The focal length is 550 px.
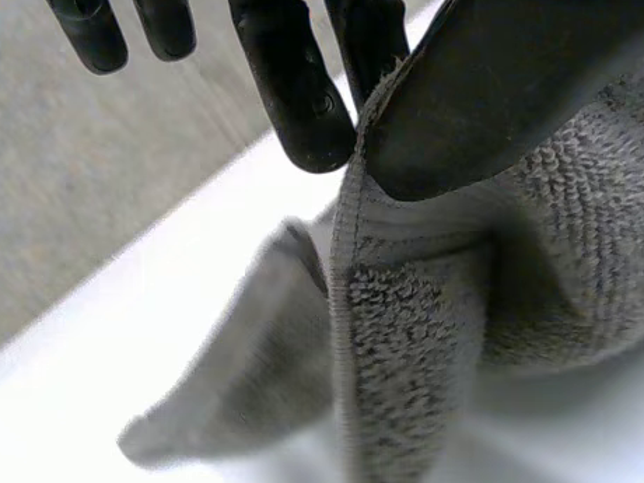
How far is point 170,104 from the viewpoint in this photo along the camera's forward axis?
0.708 meters

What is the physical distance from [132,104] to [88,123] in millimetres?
57

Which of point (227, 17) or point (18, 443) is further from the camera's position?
point (227, 17)

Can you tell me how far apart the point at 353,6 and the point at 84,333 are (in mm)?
476

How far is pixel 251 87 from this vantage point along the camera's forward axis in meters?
0.758

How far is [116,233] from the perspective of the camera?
2.299ft

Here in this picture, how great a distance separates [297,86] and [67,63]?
2.043 ft

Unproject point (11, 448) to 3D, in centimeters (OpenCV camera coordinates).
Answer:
(-22.7, 15.2, 41.4)

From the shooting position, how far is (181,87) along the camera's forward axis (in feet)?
2.335

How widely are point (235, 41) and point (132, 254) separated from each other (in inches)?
12.44

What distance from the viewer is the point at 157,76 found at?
69.5 centimetres

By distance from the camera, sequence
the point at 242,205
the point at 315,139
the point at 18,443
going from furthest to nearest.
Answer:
the point at 242,205 → the point at 18,443 → the point at 315,139

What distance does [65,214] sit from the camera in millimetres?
668

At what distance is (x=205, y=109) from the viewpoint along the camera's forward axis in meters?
0.732

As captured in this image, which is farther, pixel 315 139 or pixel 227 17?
pixel 227 17

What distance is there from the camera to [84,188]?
2.214ft

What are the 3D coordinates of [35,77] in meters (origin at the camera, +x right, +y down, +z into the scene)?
(-0.331, -0.190, 0.630)

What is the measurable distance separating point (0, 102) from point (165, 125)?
0.185 m

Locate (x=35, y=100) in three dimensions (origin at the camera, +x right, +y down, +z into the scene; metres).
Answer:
(-0.332, -0.164, 0.634)

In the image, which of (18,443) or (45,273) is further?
(45,273)

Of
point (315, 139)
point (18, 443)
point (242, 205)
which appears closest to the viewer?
point (315, 139)

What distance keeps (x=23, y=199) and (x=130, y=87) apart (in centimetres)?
18.4

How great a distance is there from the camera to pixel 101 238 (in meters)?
0.693
